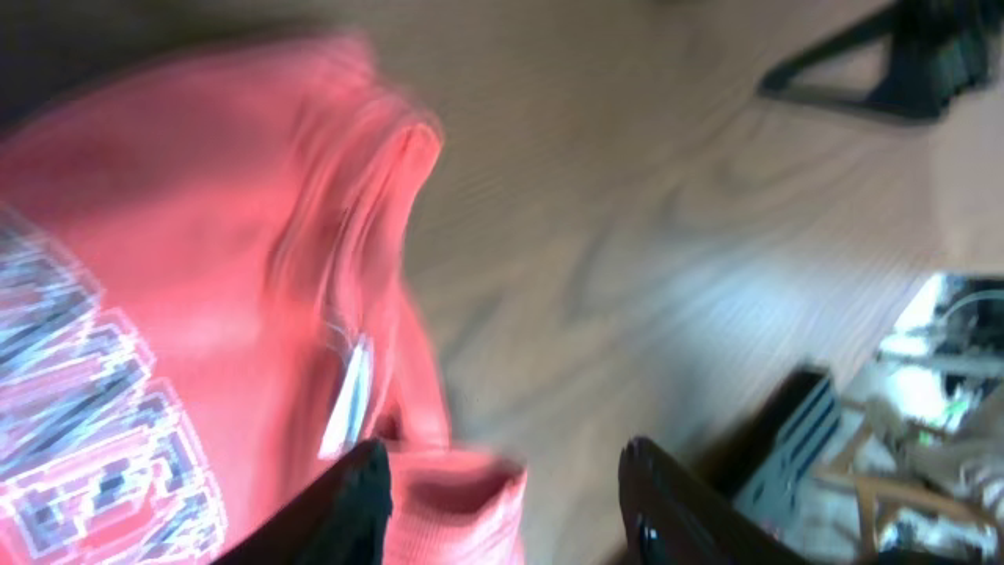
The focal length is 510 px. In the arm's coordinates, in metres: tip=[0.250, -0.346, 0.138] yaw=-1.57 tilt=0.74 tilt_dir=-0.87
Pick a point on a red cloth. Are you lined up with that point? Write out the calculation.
Red cloth: at (210, 187)
Going straight down, the gripper lands at: (305, 360)
Gap right in the image ~ -0.036 m
Gap up in the image ~ 0.068 m
Image right, in the arm's axes = (cos(yaw), sin(yaw)) = (cos(-1.57), sin(-1.57)) = (0.001, -1.000)
Image up, in the arm's axes = (-sin(yaw), cos(yaw)) = (1.000, 0.001)
Move = gap right * image right + gap up * image up = -0.036 * (0.001, -1.000) + 0.068 * (1.000, 0.001) = (0.068, 0.036) m
Goal = tip + move = (0.250, -0.346) + (0.068, 0.036) = (0.318, -0.310) m
Distance to move = sqrt(0.068**2 + 0.036**2) = 0.077 m
Lined up (within 0.02 m)? 0.077 >= 0.02, so no
